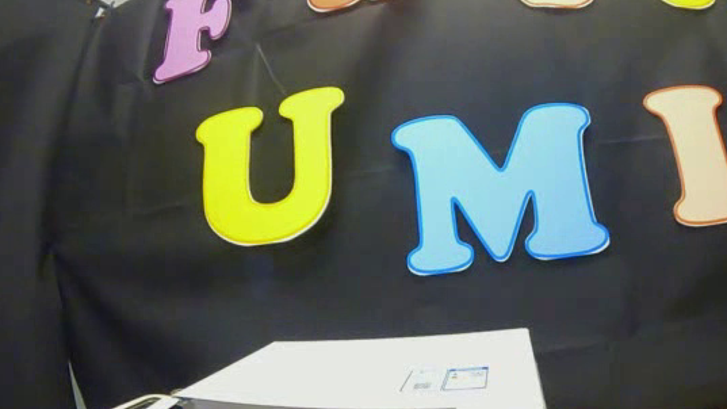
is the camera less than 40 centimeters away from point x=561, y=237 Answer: Nope
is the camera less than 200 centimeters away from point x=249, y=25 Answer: Yep
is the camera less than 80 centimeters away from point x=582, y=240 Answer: Yep
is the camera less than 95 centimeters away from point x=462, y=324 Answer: Yep
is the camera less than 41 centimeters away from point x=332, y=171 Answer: Nope
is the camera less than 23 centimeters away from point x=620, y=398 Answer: Nope
